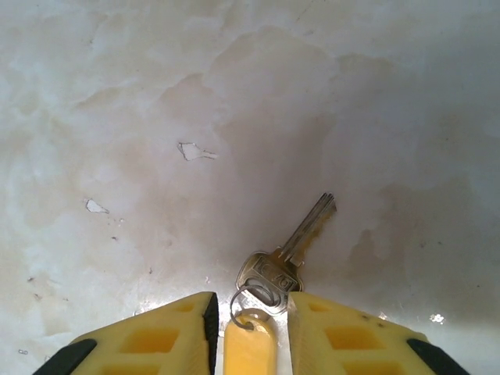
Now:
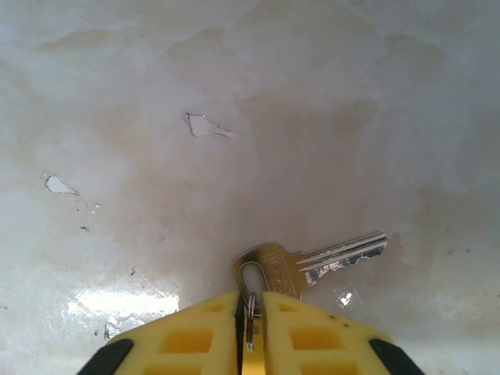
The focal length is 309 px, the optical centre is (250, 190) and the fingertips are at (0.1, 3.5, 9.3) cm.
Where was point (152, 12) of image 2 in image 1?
[148, 69]
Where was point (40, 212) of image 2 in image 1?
[84, 228]
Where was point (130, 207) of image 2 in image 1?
[144, 220]
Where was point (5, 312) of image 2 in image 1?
[67, 303]
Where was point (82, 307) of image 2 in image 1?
[117, 299]
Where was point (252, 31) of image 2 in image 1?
[224, 71]
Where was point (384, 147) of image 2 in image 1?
[346, 153]
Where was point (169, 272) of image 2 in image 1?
[178, 270]
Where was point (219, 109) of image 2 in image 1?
[203, 137]
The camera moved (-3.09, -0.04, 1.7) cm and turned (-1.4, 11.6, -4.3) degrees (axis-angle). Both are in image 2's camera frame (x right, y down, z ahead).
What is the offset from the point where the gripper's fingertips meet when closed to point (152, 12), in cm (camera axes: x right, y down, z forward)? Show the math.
Same point in image 1: (148, 69)
Lens distortion: small
Without the rotation = (148, 69) rotated by (1.4, -11.6, 4.3) degrees = (82, 38)
Disparity in x = 82 - 152 = -70 px
Pixels from centre = 82 - 250 = -168 px
Depth = (focal length · move right - pixels from centre · move ahead) / disparity = (309 · (-3.09) - (-168) · 1.7) / (-70) = (-954.81 - (-285.6)) / (-70) = -669.21 / (-70) = 9.6 cm
Right of the camera = (x - centre x) · depth / focal length = (152 - 250) · 9.6 / 309 = -3.0 cm
Down from the camera = (y - centre y) · depth / focal length = (12 - 190) · 9.6 / 309 = -5.5 cm
Offset = (right, down, depth) - fingertips = (-3.0, -5.5, 9.6) - (0.1, 3.5, 9.3) = (-3.1, -9.0, 0.3) cm
Would closing now pinch that exact spot? no
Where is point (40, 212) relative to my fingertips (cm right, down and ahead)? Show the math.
Same point in image 1: (84, 228)
Lens distortion: small
Without the rotation = (84, 228) rotated by (1.4, -11.6, 4.3) degrees = (-10, 208)
Disparity in x = -10 - 40 = -50 px
Pixels from centre = -10 - 250 = -260 px
Depth = (focal length · move right - pixels from centre · move ahead) / disparity = (309 · (-3.09) - (-260) · 1.7) / (-50) = (-954.81 - (-442)) / (-50) = -512.81 / (-50) = 10.3 cm
Right of the camera = (x - centre x) · depth / focal length = (40 - 250) · 10.3 / 309 = -7.0 cm
Down from the camera = (y - centre y) · depth / focal length = (212 - 190) · 10.3 / 309 = 0.7 cm
Offset = (right, down, depth) - fingertips = (-7.0, 0.7, 10.3) - (0.1, 3.5, 9.3) = (-7.1, -2.8, 1.0) cm
Would closing now pinch that exact spot? no
